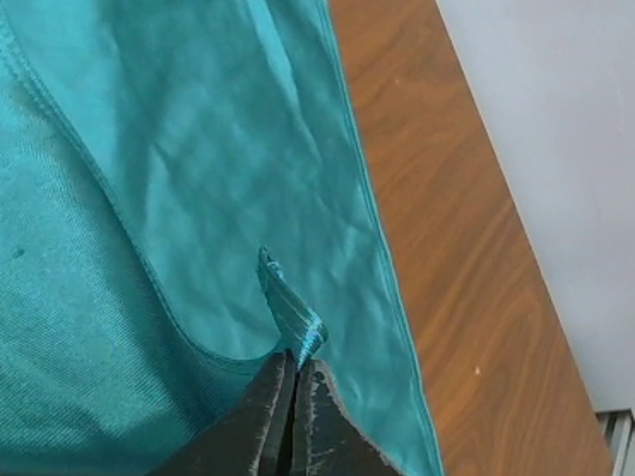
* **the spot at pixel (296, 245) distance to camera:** 0.304 m
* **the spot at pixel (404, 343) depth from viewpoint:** 0.353 m
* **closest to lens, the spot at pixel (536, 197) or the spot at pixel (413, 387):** the spot at pixel (413, 387)
